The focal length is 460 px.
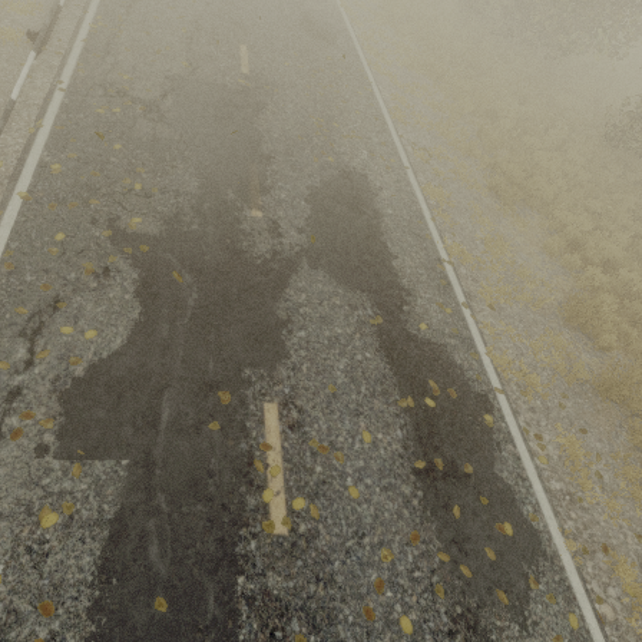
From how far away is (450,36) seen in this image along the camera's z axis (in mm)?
17915

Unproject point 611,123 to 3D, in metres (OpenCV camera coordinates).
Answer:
(9.05, -6.24, 15.71)

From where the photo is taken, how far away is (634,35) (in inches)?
626

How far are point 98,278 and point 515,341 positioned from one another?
22.2 ft

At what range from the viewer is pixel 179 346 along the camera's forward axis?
5.68 metres

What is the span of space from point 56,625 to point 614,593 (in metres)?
6.30

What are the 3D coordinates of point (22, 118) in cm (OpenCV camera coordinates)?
(-532, -360, 761)

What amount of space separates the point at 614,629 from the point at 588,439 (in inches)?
103

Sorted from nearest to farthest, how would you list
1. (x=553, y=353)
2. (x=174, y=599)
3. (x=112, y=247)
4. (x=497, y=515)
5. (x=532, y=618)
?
(x=174, y=599), (x=532, y=618), (x=497, y=515), (x=112, y=247), (x=553, y=353)

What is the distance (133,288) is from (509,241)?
311 inches

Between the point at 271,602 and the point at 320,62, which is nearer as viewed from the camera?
the point at 271,602

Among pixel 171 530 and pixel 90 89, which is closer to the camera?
pixel 171 530

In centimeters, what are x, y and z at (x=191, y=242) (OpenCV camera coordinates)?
(-201, -119, 682)

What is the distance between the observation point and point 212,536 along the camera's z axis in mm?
4502

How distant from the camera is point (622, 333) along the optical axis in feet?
31.0

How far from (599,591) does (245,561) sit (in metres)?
4.45

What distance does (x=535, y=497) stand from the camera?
6.30 m

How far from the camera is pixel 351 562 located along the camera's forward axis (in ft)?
15.9

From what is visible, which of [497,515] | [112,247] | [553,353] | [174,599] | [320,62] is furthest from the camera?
[320,62]

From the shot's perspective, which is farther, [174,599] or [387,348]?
[387,348]

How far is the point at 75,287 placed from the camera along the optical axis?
5722mm

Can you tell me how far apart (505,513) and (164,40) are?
11615 millimetres

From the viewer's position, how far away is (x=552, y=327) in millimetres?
8933
